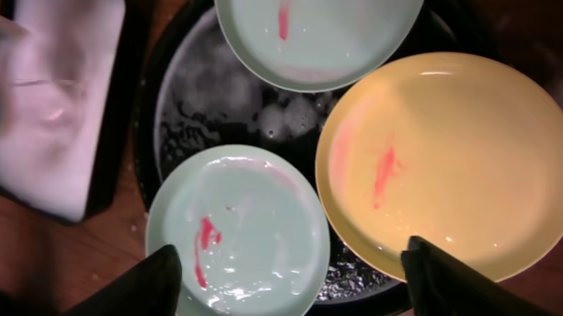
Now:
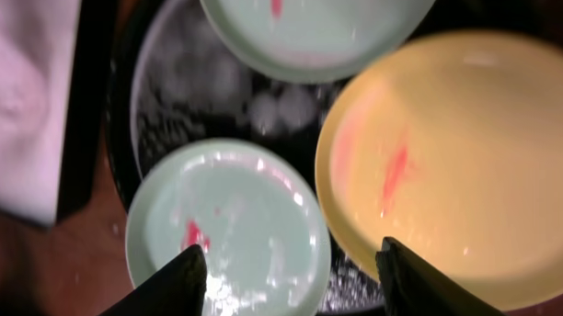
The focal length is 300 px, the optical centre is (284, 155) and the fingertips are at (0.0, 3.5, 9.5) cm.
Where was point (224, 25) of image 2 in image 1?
[238, 47]
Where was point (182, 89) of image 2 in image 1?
[201, 102]
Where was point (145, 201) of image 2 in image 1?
[165, 200]
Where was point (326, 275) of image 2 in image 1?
[325, 266]
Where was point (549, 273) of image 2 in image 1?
[519, 252]
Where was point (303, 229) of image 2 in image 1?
[305, 224]
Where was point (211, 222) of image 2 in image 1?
[223, 219]
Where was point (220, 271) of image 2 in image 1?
[229, 264]
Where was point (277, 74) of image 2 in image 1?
[284, 87]
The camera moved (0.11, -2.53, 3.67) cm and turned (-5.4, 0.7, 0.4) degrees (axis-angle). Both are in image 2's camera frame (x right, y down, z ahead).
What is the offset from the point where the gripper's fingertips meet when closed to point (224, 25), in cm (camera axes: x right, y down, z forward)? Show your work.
In image 1: (238, 47)
Lens distortion: small, but there's too little parallax to triangulate reliably
Estimated depth ≈ 24.7 cm
Right of the camera = (x − centre x) × depth / focal length = (224 − 284) × 24.7 / 300 = -4.9 cm
Down from the camera = (y − centre y) × depth / focal length = (25 − 155) × 24.7 / 300 = -10.7 cm
Offset = (right, down, depth) − fingertips = (-4.9, -10.7, 24.7) − (0.0, 3.5, 9.5) = (-4.9, -14.2, 15.2) cm
Between the fingers? no
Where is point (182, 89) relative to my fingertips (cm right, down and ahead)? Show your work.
In image 1: (201, 102)
Lens distortion: small
With the camera's turn undone = (201, 102) rotated by (5.4, -0.7, -0.4) degrees = (195, 73)
Parallax in y = 73 − 89 = -16 px
Pixels from centre = 73 − 155 = -82 px
Depth = (focal length × move down − pixels from centre × move ahead) / parallax = (300 × (-2.53) − (-82) × 3.67) / (-16) = (-759 − (-300.94)) / (-16) = -458.06 / (-16) = 28.6 cm
Right of the camera = (x − centre x) × depth / focal length = (182 − 284) × 28.6 / 300 = -9.7 cm
Down from the camera = (y − centre y) × depth / focal length = (89 − 155) × 28.6 / 300 = -6.3 cm
Offset = (right, down, depth) − fingertips = (-9.7, -6.3, 28.6) − (0.0, 3.5, 9.5) = (-9.7, -9.8, 19.1) cm
Between the fingers? no
